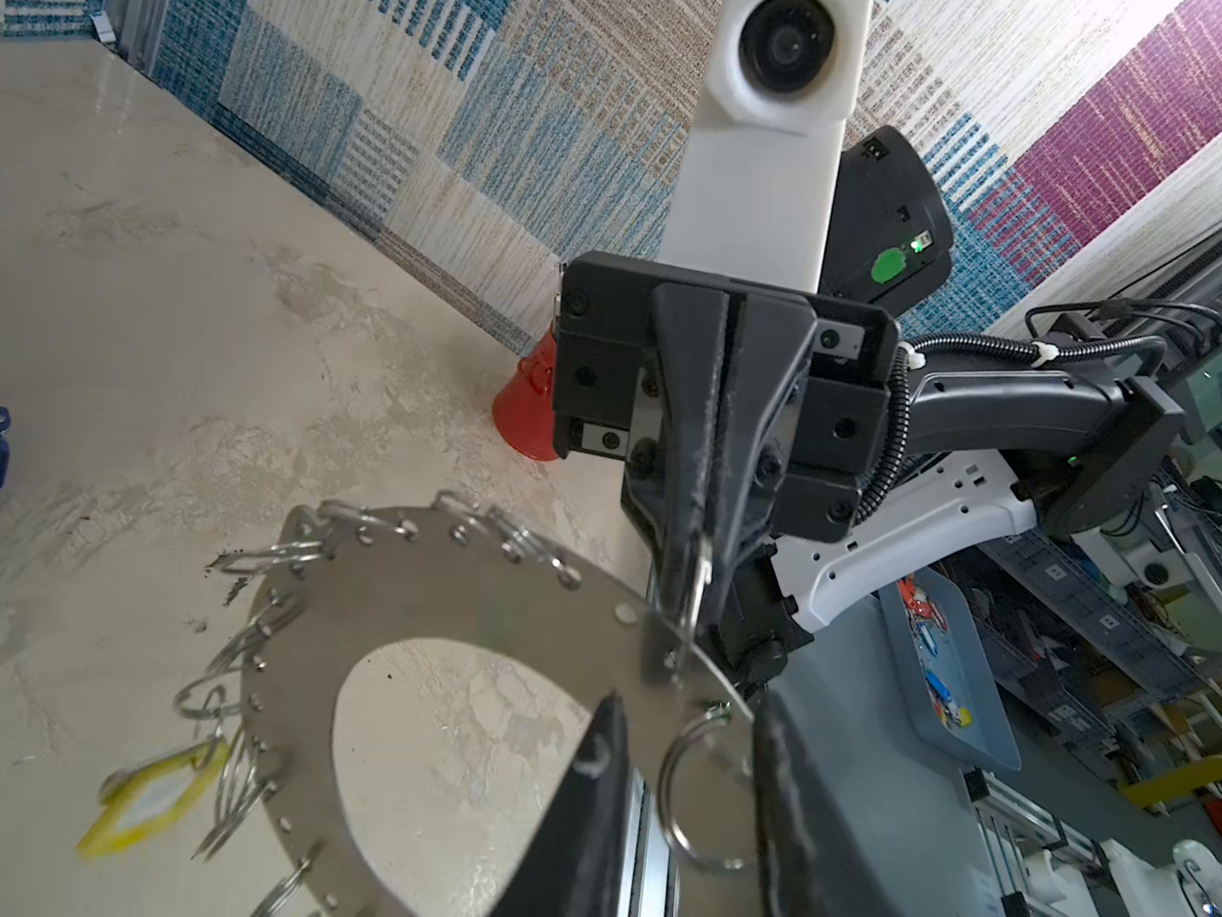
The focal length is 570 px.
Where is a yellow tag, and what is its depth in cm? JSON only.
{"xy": [152, 791], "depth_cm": 26.8}
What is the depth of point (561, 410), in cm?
18.4
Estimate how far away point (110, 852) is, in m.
0.257
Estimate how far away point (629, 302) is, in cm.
16.1
